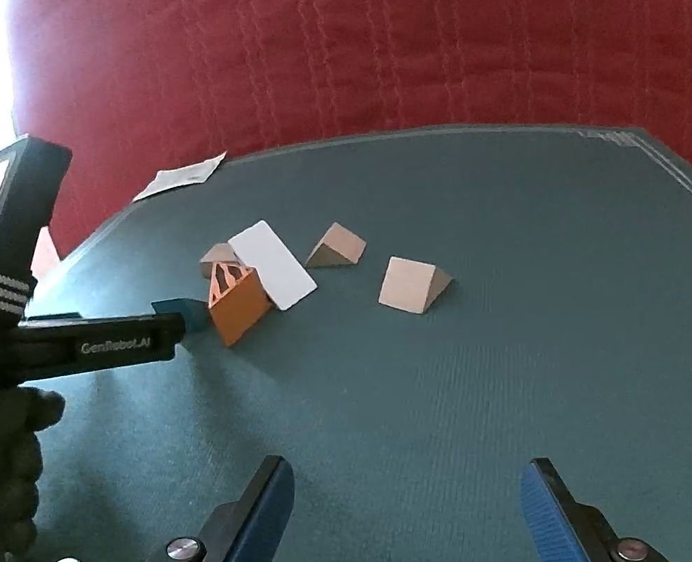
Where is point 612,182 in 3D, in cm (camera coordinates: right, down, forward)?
(24.4, -10.3, 34.2)

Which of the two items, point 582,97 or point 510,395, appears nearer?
point 510,395

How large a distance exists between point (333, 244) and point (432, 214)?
93mm

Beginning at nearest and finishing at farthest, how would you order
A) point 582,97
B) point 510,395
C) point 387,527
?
point 387,527 < point 510,395 < point 582,97

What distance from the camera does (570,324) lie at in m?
0.198

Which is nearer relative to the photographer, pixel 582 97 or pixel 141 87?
pixel 582 97

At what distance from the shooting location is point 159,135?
27.93 inches

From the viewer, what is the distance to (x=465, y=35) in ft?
1.765

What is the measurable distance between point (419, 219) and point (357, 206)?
2.67 inches

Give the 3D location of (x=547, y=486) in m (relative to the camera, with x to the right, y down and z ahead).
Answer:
(0.047, 0.047, 0.085)

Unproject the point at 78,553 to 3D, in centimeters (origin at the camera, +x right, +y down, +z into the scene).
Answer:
(-12.8, 11.4, 13.8)

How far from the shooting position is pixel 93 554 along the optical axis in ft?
0.451

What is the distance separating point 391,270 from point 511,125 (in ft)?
1.338

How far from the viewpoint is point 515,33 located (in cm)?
51.5

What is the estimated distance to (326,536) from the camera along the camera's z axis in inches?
5.22

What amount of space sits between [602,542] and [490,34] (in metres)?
0.640

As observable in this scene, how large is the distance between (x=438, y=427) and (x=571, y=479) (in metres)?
0.058

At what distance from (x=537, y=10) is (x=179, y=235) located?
1.830 feet

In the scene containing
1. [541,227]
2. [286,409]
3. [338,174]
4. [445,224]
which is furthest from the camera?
[338,174]

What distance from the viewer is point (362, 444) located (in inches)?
6.51

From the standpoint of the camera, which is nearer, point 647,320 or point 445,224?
point 647,320

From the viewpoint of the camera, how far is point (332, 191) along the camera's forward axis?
42.3 cm

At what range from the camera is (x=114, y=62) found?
65.0 cm
